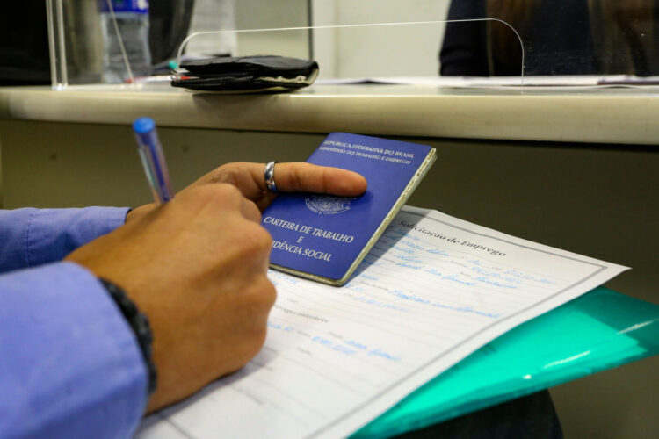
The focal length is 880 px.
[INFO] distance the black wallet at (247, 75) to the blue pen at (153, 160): 24 cm
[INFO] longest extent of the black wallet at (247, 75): 12 cm
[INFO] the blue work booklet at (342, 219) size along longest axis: 13 cm
